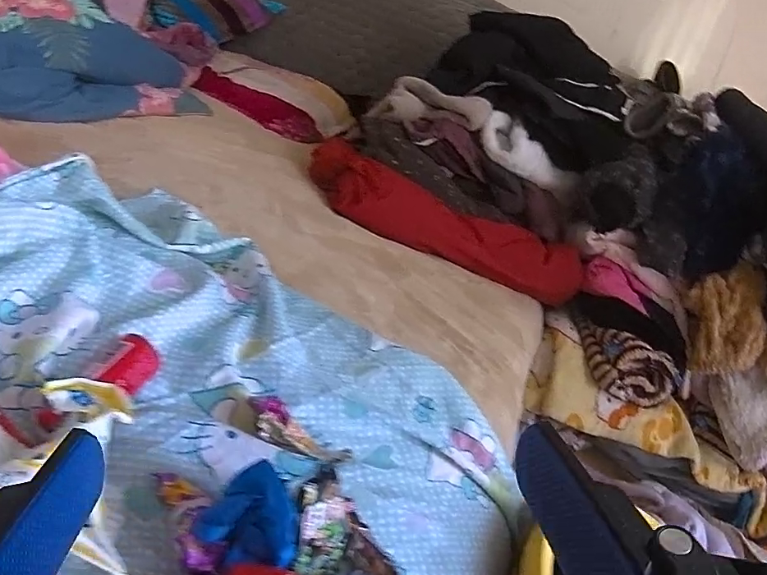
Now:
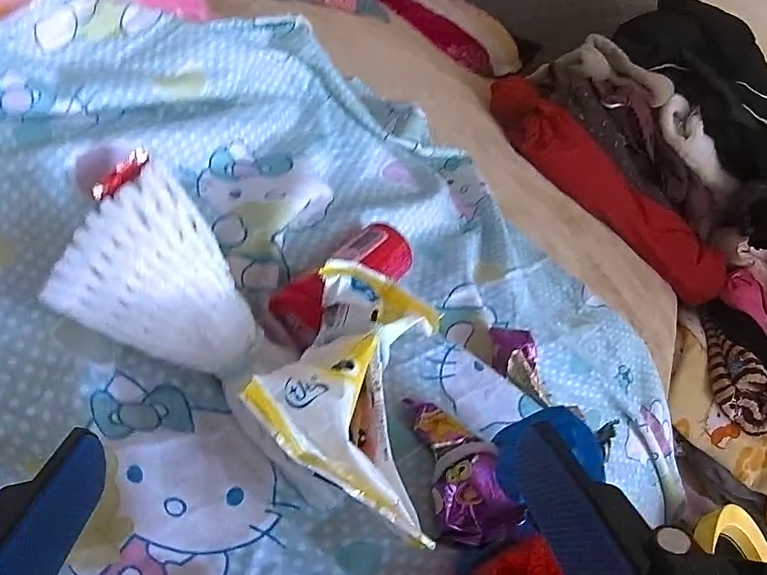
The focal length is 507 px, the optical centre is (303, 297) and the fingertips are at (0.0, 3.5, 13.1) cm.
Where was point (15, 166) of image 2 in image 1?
out of view
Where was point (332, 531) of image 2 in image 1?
out of view
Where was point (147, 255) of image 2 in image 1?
out of view
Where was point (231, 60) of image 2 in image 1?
[8, 220]
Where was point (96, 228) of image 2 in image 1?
out of view
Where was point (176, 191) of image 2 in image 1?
out of view
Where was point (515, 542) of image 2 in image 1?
out of view
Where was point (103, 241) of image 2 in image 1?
out of view
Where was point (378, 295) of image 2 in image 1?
[97, 399]
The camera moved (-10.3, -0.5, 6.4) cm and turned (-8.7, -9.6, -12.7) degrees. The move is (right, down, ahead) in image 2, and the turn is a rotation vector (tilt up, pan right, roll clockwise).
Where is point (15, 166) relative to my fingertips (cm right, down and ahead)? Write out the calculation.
Same point in image 1: out of view, so can't triangulate
Depth ≈ 19.1 cm
Right of the camera ≈ -12.7 cm
Down from the camera ≈ -5.8 cm
Offset = (right, down, depth) - fingertips = (-12.7, -5.8, 19.1) - (0.0, 3.5, 13.1) = (-12.7, -9.3, 6.0) cm
Is that point where the fingertips would close? no
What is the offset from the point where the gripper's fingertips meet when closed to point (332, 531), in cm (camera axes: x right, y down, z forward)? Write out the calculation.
Same point in image 1: out of view, so can't triangulate
Depth ≈ 17.0 cm
Right of the camera ≈ 1.1 cm
Down from the camera ≈ 8.5 cm
Offset = (right, down, depth) - fingertips = (1.1, 8.5, 17.0) - (0.0, 3.5, 13.1) = (1.1, 5.0, 3.9) cm
Is that point where the fingertips would close? no
